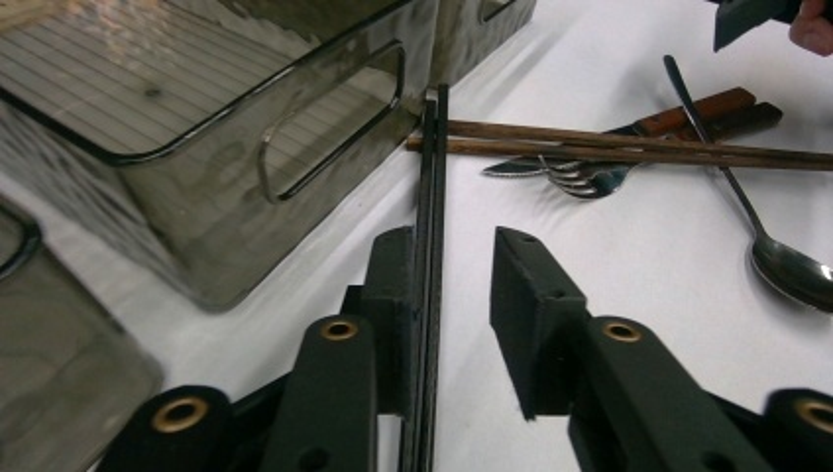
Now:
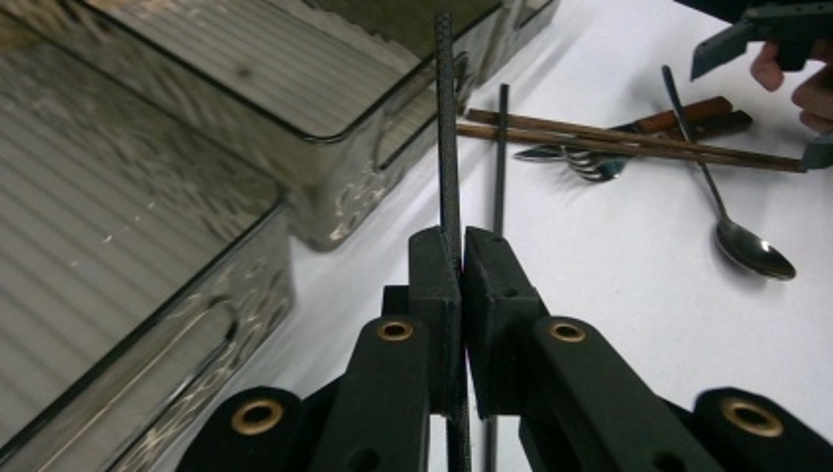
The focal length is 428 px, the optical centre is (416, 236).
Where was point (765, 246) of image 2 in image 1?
[825, 272]
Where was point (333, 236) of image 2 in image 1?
[223, 291]
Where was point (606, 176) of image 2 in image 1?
[602, 190]
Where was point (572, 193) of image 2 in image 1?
[559, 214]
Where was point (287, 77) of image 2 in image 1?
[207, 95]
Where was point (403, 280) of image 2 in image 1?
hidden
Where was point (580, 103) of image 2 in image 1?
[566, 105]
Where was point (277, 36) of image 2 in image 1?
[203, 51]
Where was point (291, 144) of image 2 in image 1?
[100, 168]
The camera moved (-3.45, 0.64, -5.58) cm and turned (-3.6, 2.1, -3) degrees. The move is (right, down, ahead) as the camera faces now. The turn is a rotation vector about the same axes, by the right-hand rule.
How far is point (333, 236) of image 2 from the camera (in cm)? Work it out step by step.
Same point in image 1: (223, 291)
Lens distortion: small
Corrected for the turn = (223, 291) rotated by (3.6, -2.1, 3) degrees = (203, 254)
Parallax in x = 203 - 333 = -130 px
Pixels from centre = 203 - 416 = -213 px
Depth = (focal length × move right - pixels from centre × move ahead) / parallax = (428 × (-3.45) - (-213) × (-5.58)) / (-130) = (-1476.6 - 1188.54) / (-130) = -2665.14 / (-130) = 20.5 cm
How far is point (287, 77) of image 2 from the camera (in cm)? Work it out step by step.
Same point in image 1: (207, 95)
Lens distortion: small
Corrected for the turn = (207, 95) rotated by (3.6, -2.1, 3) degrees = (191, 50)
Parallax in x = 191 - 287 = -96 px
Pixels from centre = 191 - 416 = -225 px
Depth = (focal length × move right - pixels from centre × move ahead) / parallax = (428 × (-3.45) - (-225) × (-5.58)) / (-96) = (-1476.6 - 1255.5) / (-96) = -2732.1 / (-96) = 28.5 cm
